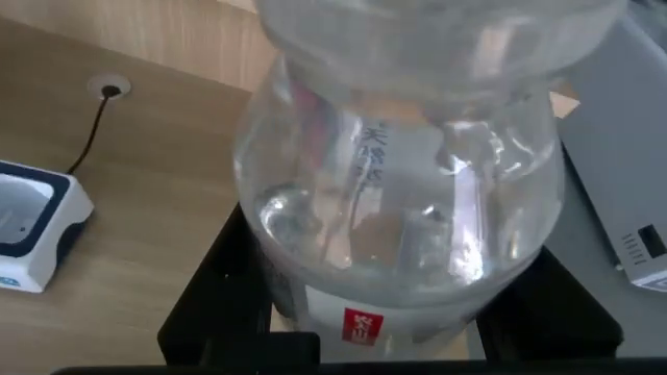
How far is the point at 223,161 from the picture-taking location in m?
0.485

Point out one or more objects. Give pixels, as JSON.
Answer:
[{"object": "bottle", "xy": [401, 208]}]

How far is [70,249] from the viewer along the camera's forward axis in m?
0.369

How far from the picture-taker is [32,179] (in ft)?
1.155
